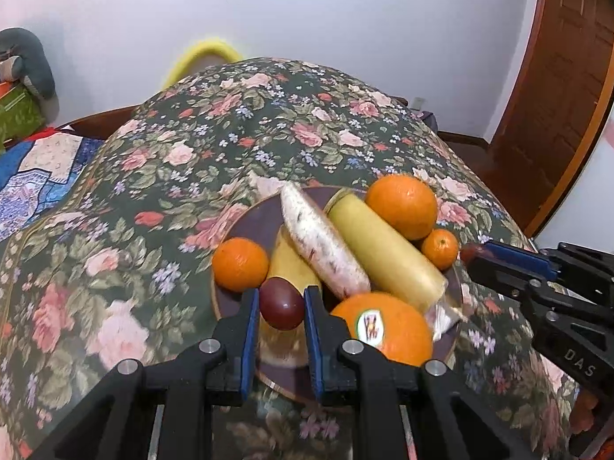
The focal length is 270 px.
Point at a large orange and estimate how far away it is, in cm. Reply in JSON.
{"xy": [404, 201], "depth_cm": 19.0}
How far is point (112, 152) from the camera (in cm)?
38.6
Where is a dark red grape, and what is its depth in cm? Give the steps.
Position in the image: (281, 300)
Edge pixels: (281, 277), (281, 330)
Span in the image = 330 - 277 = 53 px
Physical span ≈ 2.4 cm
Distance from the camera = focal length · physical span / span in the image = 270 · 2.4 / 53 = 12.2 cm
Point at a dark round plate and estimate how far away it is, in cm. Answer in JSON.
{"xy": [259, 225], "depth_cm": 22.1}
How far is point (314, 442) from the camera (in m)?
0.12
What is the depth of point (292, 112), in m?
0.41
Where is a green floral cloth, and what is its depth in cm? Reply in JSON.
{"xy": [106, 281], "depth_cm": 16.7}
